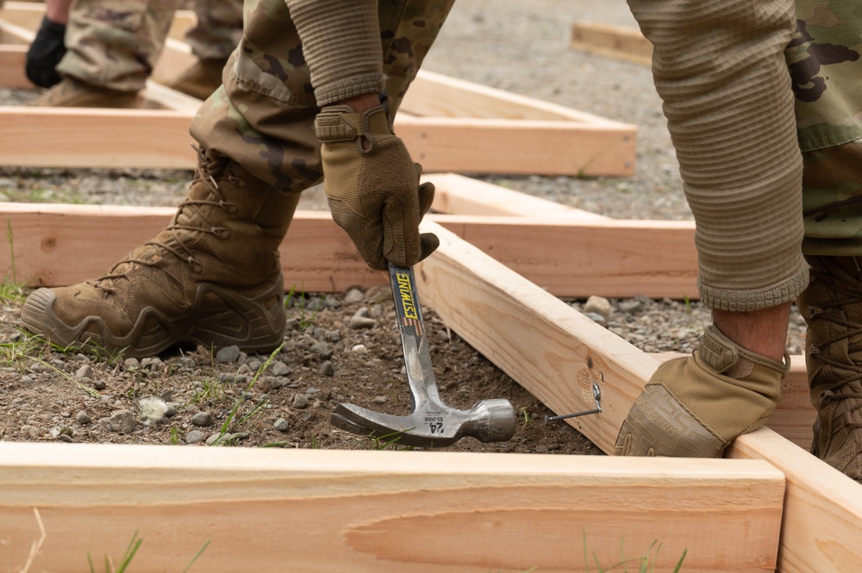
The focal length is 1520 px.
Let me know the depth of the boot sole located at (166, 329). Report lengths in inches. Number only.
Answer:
68.7
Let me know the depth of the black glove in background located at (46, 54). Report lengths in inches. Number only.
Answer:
122.0
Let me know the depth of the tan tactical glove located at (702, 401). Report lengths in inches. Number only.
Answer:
53.1
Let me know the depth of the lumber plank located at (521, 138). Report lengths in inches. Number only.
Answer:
108.6
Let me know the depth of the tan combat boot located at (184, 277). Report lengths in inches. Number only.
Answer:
68.5
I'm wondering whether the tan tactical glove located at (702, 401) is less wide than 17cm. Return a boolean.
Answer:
true
